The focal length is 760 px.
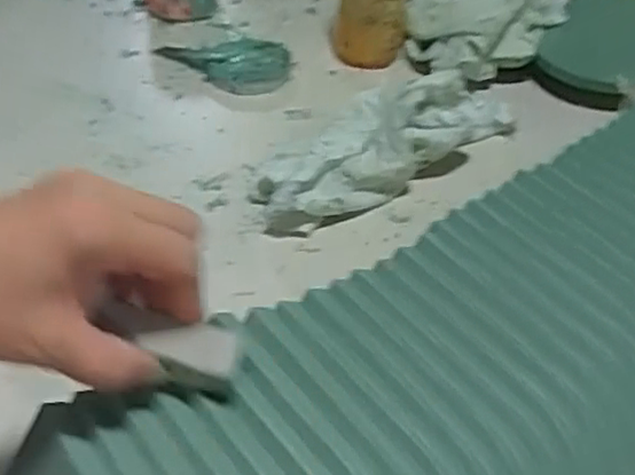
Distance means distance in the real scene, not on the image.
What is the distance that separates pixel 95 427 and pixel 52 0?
0.674 metres

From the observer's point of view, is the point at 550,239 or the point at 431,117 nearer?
the point at 550,239

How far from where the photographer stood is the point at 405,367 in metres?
0.362

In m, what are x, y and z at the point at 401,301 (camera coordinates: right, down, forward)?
(0.043, 0.033, 0.385)

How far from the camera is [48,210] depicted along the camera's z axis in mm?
298

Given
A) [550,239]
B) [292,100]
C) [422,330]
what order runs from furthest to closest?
[292,100] > [550,239] > [422,330]

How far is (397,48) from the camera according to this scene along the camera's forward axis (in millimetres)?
772

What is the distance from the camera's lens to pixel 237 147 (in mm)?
685

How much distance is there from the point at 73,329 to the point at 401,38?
555 mm

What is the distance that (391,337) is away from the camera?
0.371 m

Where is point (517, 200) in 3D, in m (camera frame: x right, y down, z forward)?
(0.115, -0.021, 0.433)

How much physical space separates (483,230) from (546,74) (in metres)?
0.399

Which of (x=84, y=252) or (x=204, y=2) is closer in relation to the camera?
(x=84, y=252)

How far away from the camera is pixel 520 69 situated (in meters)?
0.748

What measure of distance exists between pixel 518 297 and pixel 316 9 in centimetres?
56.9

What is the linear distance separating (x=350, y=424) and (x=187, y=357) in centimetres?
7.9

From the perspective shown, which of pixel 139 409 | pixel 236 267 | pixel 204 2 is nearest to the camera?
pixel 139 409

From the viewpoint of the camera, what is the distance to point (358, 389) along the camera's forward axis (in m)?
0.351

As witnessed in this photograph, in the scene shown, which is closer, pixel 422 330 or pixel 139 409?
pixel 139 409

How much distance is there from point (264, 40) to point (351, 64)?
97mm

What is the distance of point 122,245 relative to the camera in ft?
0.988

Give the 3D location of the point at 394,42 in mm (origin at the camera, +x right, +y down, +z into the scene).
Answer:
(78, -197, 766)

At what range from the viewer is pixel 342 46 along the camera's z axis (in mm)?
744
